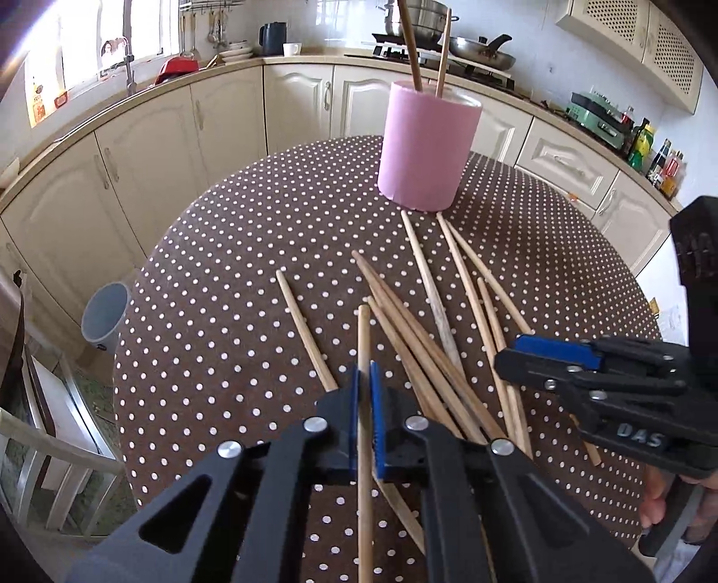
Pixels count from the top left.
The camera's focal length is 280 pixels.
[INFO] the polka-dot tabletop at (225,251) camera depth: 19.0 cm
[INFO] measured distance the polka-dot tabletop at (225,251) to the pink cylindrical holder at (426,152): 17.6 cm
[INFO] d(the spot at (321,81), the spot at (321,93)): 5.6 cm
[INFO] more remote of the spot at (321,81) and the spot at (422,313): the spot at (321,81)
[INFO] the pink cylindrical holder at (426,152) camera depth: 19.6 cm
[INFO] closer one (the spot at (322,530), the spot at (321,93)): the spot at (322,530)
